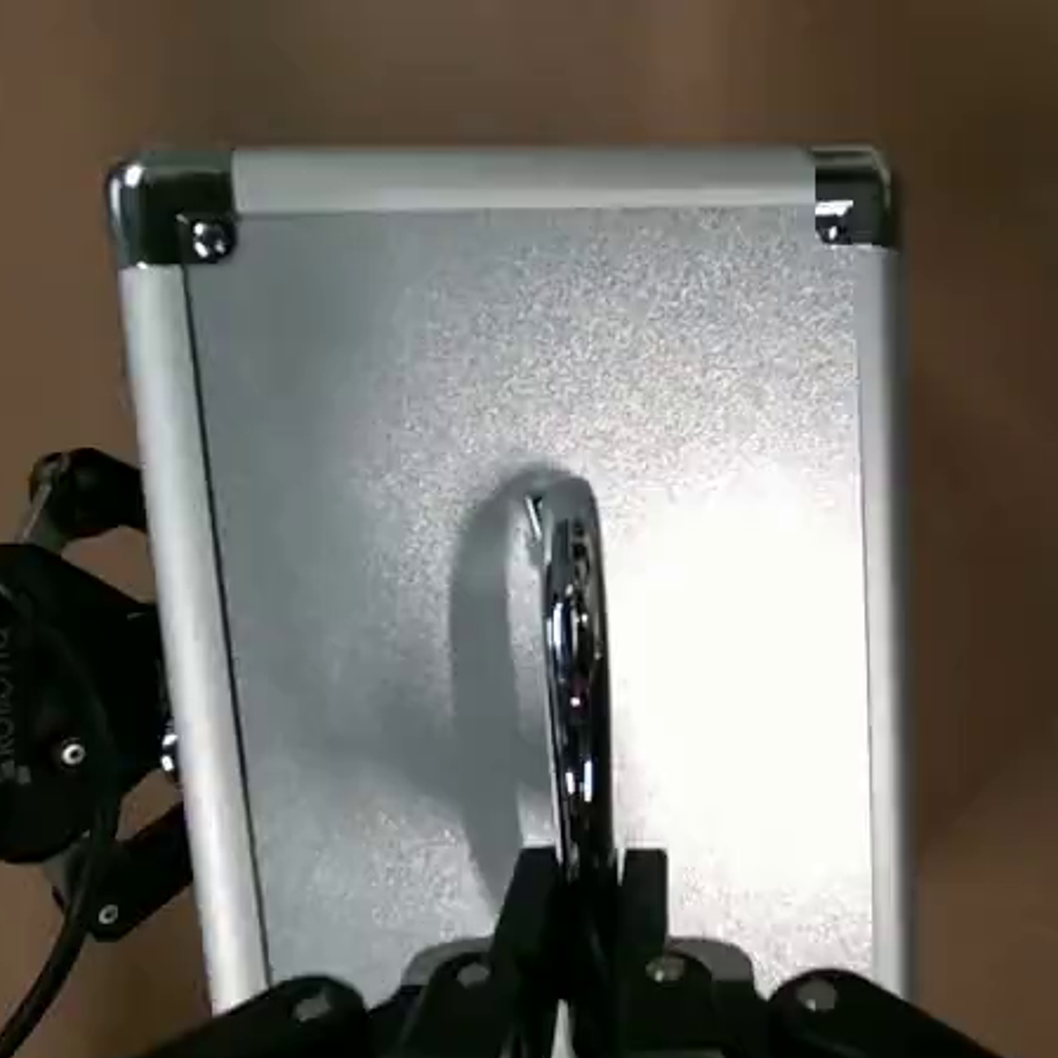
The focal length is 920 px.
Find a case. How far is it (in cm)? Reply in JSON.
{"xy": [380, 340], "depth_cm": 16.1}
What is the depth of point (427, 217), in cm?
15.8
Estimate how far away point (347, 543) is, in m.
0.169
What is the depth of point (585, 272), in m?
0.164
